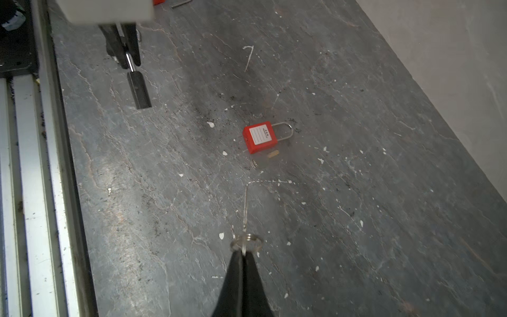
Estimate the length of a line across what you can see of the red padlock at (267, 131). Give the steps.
True size ~ 4.1 cm
Edges: (264, 122), (272, 146)
Size in pixels = sqrt((272 - 264)**2 + (146 - 122)**2) = 25 px
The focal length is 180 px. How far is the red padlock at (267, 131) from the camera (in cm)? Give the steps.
Depth = focal length * true size / size in pixels = 180 * 4.1 / 25 = 29.5 cm
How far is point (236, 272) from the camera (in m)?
0.07
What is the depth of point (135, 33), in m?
0.14
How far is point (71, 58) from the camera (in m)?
0.28
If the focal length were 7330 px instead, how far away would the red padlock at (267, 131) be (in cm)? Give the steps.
Depth = focal length * true size / size in pixels = 7330 * 4.1 / 25 = 1202.1 cm
